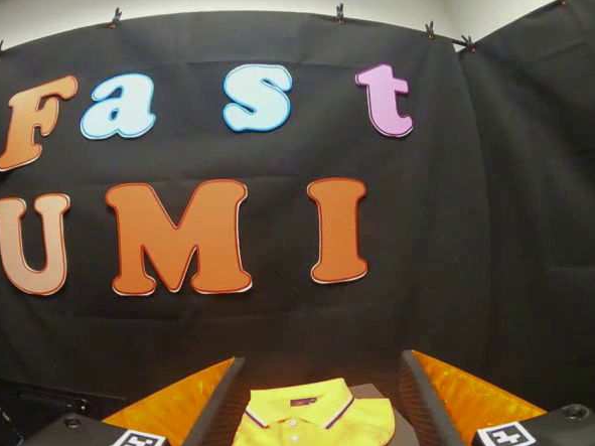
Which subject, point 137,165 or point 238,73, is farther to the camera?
point 238,73

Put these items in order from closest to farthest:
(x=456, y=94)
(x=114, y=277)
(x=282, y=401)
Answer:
(x=282, y=401) → (x=114, y=277) → (x=456, y=94)

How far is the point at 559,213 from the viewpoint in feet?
2.30

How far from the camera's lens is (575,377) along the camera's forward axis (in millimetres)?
565

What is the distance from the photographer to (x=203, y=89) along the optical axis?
881 millimetres

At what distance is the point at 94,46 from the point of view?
0.84 meters

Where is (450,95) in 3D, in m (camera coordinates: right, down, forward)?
(0.534, -0.527, 1.000)

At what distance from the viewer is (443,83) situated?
100.5 centimetres

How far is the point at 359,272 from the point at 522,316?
0.54m

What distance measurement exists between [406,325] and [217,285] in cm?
55.8

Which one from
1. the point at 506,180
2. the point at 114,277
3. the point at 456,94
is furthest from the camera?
the point at 456,94

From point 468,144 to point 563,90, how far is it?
1.338 feet

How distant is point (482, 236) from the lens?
95.2 centimetres

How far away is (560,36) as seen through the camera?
589 millimetres

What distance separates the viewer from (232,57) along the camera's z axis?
2.991ft

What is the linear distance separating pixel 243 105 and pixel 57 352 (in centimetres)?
103.0

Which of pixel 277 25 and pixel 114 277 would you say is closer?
pixel 114 277

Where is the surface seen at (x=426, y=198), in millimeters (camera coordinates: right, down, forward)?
(388, -85, 943)

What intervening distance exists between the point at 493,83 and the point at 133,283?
4.375 feet

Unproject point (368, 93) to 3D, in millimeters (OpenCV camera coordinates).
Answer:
(217, -469, 944)

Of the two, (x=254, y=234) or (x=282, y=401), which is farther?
(x=254, y=234)

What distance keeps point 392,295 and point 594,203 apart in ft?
2.14

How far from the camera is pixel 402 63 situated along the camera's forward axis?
0.99 metres
